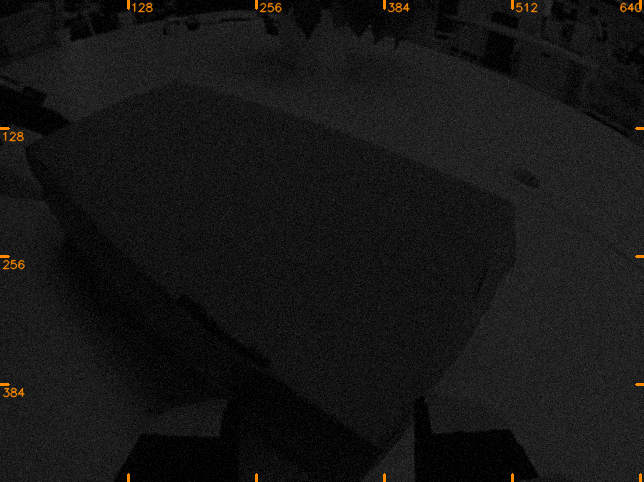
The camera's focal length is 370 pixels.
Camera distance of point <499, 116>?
56.9cm.
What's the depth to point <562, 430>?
17.0cm.
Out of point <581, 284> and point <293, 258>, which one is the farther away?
Point <581, 284>.
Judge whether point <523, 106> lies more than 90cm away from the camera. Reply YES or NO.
NO.
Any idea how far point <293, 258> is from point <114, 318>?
15.6cm.
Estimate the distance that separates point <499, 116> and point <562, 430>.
54.5cm.
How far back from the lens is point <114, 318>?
21.4cm.
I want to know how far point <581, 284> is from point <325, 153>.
25.4cm.
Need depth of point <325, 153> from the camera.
19.8cm.
